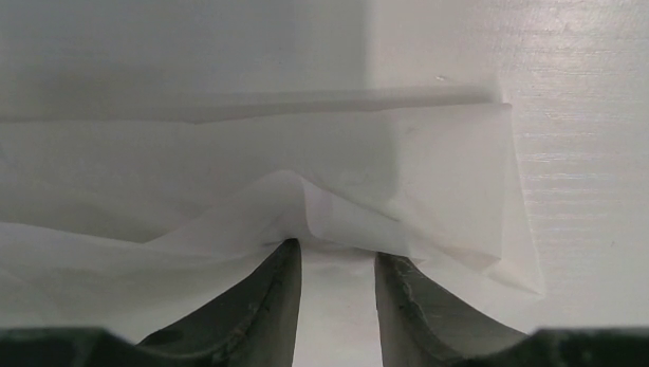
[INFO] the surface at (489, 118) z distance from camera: 11.3 cm
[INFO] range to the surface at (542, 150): 11.9 cm
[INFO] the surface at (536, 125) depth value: 11.3 cm
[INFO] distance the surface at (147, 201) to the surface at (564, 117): 11.8 cm
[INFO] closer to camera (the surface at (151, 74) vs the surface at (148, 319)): The surface at (151, 74)
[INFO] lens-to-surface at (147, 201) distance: 13.7 cm
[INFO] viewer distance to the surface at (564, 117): 11.1 cm
